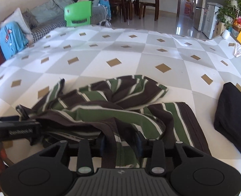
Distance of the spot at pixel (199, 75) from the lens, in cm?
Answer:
36.0 centimeters
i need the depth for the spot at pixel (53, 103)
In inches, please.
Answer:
10.3 inches
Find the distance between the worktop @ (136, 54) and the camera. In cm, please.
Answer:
45.4 centimeters
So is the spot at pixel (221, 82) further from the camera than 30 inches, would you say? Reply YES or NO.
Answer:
NO
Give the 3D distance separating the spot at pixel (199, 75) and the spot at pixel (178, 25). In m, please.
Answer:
2.618 meters
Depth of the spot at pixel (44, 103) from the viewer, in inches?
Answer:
10.1 inches
